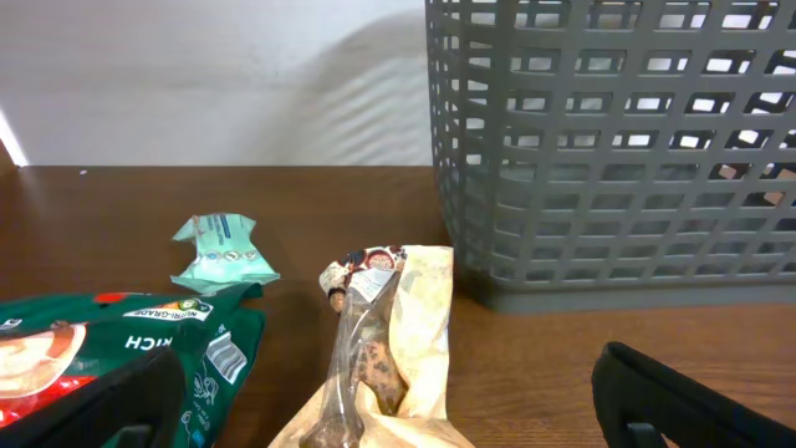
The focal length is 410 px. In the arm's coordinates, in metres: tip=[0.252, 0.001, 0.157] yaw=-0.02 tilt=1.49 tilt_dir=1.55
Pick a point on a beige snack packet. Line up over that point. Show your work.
Beige snack packet: at (387, 349)
Going straight down, the gripper lands: below the image
Gap right in the image: about -0.006 m
Gap up in the image: about 0.106 m
Image right, in the arm's axes = (cos(yaw), sin(yaw)) = (cos(-0.02), sin(-0.02)) = (1.000, -0.020)
Image up, in the arm's axes = (-sin(yaw), cos(yaw)) = (0.020, 1.000)
Move = gap right * image right + gap up * image up = -0.006 * (1.000, -0.020) + 0.106 * (0.020, 1.000) = (-0.004, 0.106) m
New position = tip + move = (0.252, 0.001) + (-0.004, 0.106) = (0.248, 0.107) m
Distance to move = sqrt((-0.004)^2 + 0.106^2) = 0.106 m
Already lined up (within 0.02 m)? 0.106 >= 0.02, so no
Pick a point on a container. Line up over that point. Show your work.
Container: at (597, 148)
Going straight down, the gripper lands: below the image
Gap right in the image: about 0.120 m
Gap up in the image: about 0.171 m
Image right, in the arm's axes = (cos(yaw), sin(yaw)) = (cos(-0.02), sin(-0.02)) = (1.000, -0.020)
Image up, in the arm's axes = (-sin(yaw), cos(yaw)) = (0.020, 1.000)
Move = gap right * image right + gap up * image up = 0.120 * (1.000, -0.020) + 0.171 * (0.020, 1.000) = (0.123, 0.169) m
New position = tip + move = (0.252, 0.001) + (0.123, 0.169) = (0.375, 0.170) m
Distance to move = sqrt(0.123^2 + 0.169^2) = 0.209 m
Already lined up (within 0.02 m)? 0.209 >= 0.02, so no
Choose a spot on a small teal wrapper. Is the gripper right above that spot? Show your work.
Small teal wrapper: at (223, 253)
Going straight down, the gripper lands: below the image
Gap right in the image: about -0.155 m
Gap up in the image: about 0.225 m
Image right, in the arm's axes = (cos(yaw), sin(yaw)) = (cos(-0.02), sin(-0.02)) = (1.000, -0.020)
Image up, in the arm's axes = (-sin(yaw), cos(yaw)) = (0.020, 1.000)
Move = gap right * image right + gap up * image up = -0.155 * (1.000, -0.020) + 0.225 * (0.020, 1.000) = (-0.150, 0.228) m
New position = tip + move = (0.252, 0.001) + (-0.150, 0.228) = (0.102, 0.229) m
Distance to move = sqrt((-0.150)^2 + 0.228^2) = 0.273 m
Lined up (within 0.02 m)? 0.273 >= 0.02, so no
